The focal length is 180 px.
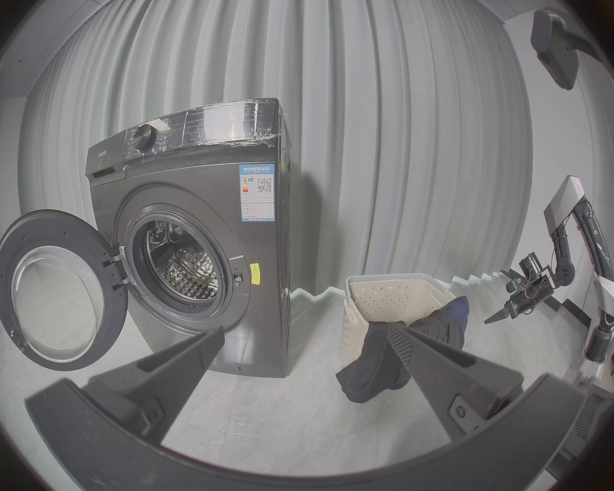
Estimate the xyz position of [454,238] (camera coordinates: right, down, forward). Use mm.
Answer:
(1054, -42, 1032)

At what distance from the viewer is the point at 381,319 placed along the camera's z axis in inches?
28.54

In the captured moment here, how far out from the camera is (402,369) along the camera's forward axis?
408 millimetres

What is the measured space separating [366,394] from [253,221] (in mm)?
580

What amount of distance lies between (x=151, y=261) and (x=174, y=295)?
0.452 ft

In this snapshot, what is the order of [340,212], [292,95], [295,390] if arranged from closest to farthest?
[295,390]
[292,95]
[340,212]

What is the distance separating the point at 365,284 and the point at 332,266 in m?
0.431

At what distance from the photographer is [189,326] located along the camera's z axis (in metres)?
0.456

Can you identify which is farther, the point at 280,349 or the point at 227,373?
the point at 227,373

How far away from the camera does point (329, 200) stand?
873 mm

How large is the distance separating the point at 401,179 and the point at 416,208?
0.219 m

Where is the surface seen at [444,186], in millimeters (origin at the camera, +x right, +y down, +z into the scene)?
(853, -359, 876)

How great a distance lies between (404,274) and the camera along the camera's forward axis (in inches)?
26.06

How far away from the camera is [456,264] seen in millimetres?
1073

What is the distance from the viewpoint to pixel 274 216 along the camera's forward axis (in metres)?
0.339

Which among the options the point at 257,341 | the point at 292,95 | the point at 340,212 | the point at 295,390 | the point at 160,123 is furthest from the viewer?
the point at 340,212

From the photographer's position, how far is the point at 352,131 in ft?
2.569

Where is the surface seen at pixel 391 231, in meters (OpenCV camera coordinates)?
(0.481, -0.080, 0.936)

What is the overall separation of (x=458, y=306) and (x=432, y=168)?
0.770m

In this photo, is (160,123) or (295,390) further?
(295,390)

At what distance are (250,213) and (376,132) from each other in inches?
30.47

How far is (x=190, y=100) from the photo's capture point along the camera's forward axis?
2.062 ft

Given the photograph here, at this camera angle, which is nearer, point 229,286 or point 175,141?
point 175,141
